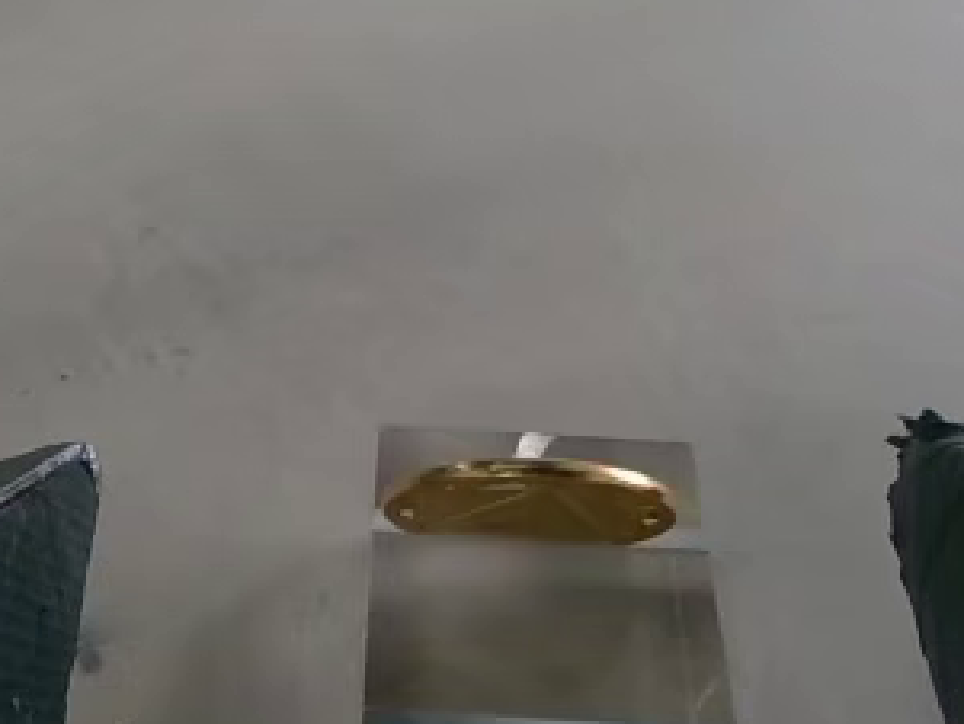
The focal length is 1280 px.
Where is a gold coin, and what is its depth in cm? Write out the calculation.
Location: (539, 501)
Endpoints: (399, 490), (671, 507)
Apparent size = √((671 - 399)² + (507 - 490)²) = 273 px
Physical size ≈ 2.6 cm
Depth = focal length · physical size / apparent size = 1280 · 2.6 / 273 = 12.2 cm
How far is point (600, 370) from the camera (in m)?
0.154
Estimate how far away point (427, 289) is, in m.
0.161
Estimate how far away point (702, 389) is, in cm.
15.3
